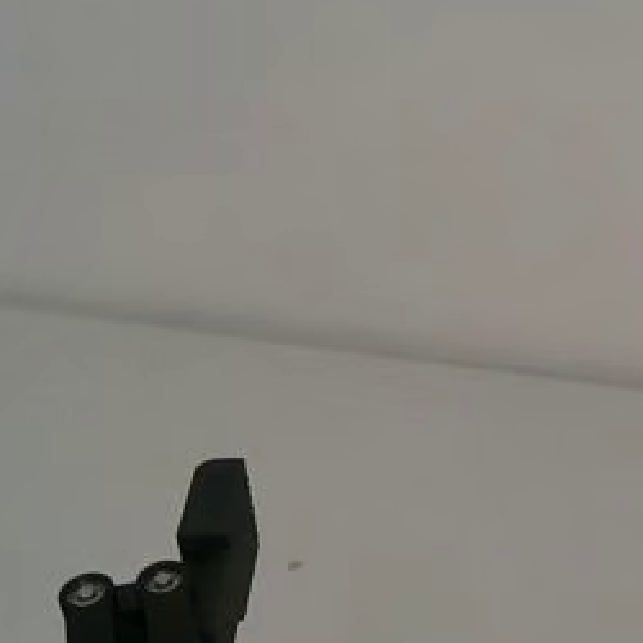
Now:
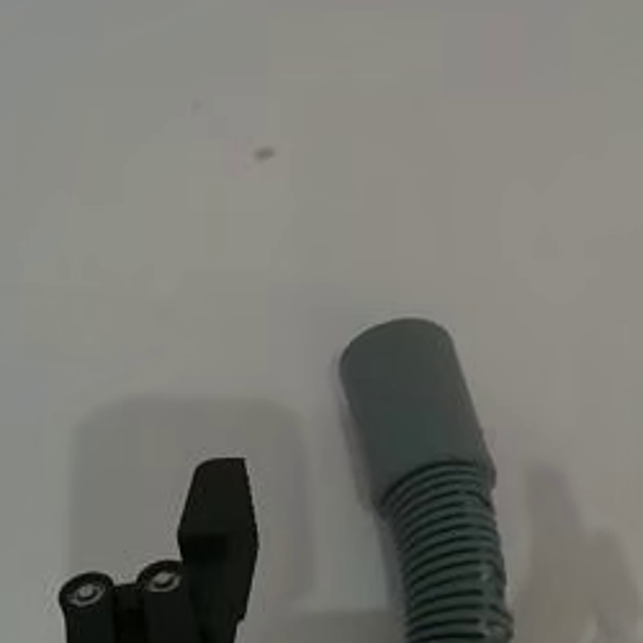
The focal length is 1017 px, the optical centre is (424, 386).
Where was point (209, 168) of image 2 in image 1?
hidden
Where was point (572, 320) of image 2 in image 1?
[530, 634]
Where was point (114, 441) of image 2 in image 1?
out of view
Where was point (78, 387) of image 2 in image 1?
out of view
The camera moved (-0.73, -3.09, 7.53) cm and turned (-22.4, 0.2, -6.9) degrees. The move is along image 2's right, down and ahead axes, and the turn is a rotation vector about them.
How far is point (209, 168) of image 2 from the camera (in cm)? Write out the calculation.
Match in image 1: hidden, so can't triangulate
Estimated depth ≈ 28.2 cm
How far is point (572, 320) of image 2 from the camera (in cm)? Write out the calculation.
Match in image 1: (530, 634)
Lens distortion: small
Corrected for the turn = (530, 634) rotated by (22.4, -0.2, 6.9) degrees = (518, 242)
Disparity in y = 242 − 320 = -78 px
Pixels from centre = 242 − 386 = -144 px
Depth = (focal length × move down − pixels from centre × move ahead) ÷ disparity = (1017 × (-3.09) − (-144) × 7.53) ÷ (-78) = (-3142.53 − (-1084.32)) ÷ (-78) = -2058.21 ÷ (-78) = 26.4 cm
